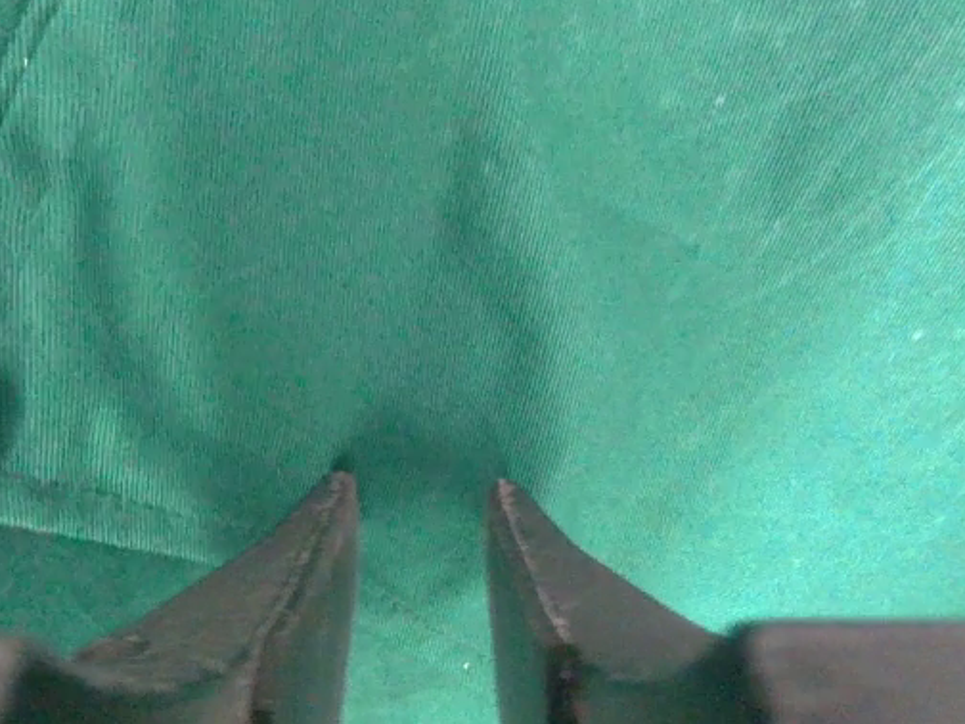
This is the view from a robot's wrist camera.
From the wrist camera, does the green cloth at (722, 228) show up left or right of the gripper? right
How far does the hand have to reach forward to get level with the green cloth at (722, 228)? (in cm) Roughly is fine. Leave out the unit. 3
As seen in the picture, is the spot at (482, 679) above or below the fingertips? below
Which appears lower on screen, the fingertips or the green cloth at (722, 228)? the fingertips
